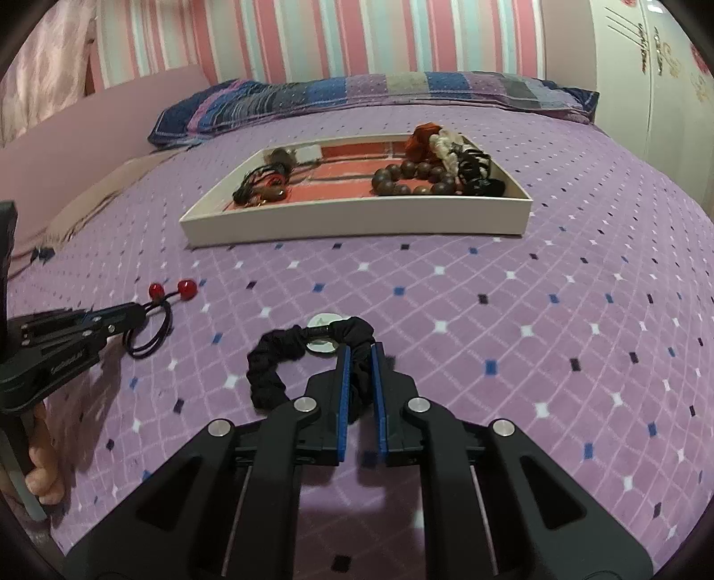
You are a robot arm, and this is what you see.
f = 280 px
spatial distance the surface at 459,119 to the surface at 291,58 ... 138.9 cm
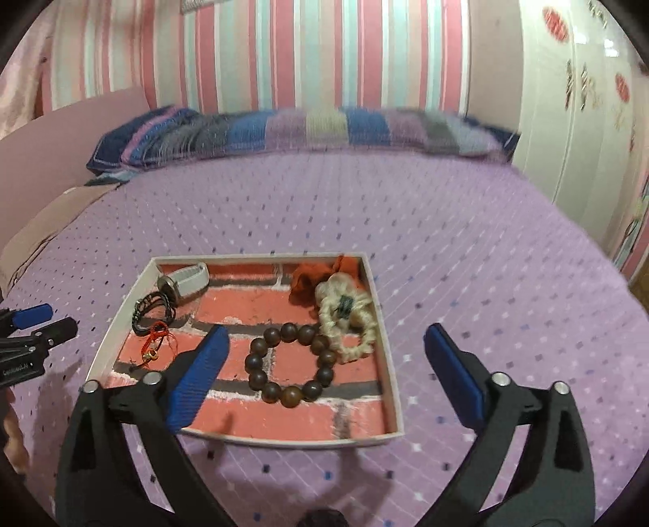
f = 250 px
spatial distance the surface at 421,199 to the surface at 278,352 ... 48.0 cm
